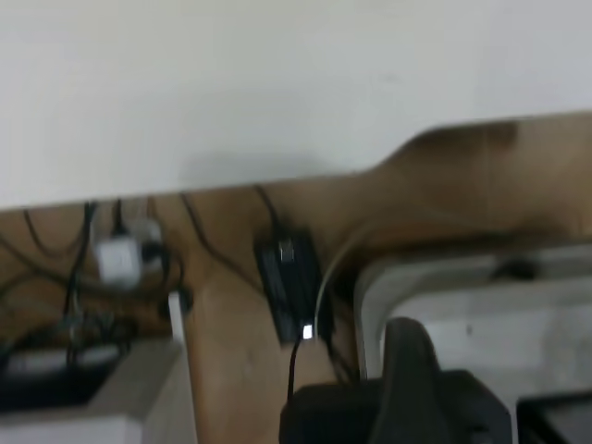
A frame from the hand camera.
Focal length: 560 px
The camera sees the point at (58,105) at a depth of 38.4 cm.
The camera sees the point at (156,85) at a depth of 38.4 cm.
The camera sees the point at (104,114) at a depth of 38.5 cm.
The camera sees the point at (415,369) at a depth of 9.9 cm.
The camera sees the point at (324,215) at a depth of 63.2 cm.
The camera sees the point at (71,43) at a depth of 37.8 cm.
